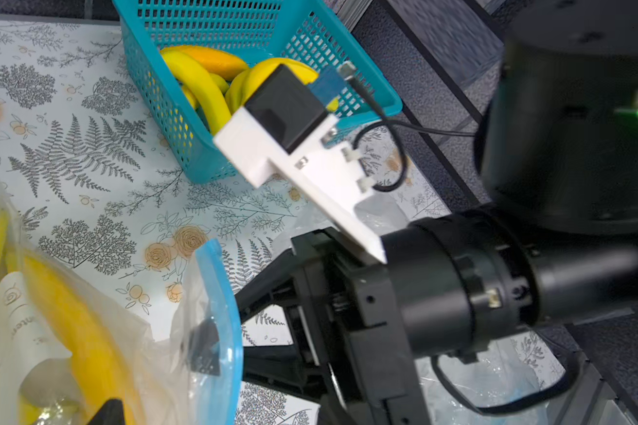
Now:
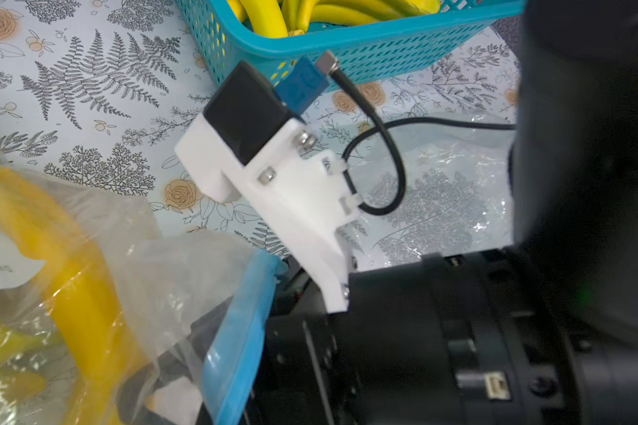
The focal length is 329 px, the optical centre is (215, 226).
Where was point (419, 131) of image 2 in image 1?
hidden
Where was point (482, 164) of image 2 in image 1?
[375, 216]
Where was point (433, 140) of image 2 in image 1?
hidden
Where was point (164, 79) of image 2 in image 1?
[135, 157]
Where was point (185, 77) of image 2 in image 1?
[152, 154]
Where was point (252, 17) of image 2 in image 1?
[203, 106]
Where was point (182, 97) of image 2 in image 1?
[151, 172]
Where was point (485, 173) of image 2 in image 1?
[378, 223]
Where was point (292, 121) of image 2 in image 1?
moved
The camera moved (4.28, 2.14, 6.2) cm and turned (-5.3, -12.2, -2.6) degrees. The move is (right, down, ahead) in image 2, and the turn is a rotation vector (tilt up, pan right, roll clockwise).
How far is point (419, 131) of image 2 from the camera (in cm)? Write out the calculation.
In image 1: hidden, so can't triangulate
Estimated depth ≈ 36.6 cm
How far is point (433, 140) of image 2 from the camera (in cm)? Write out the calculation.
In image 1: hidden, so can't triangulate
Estimated depth ≈ 36.5 cm
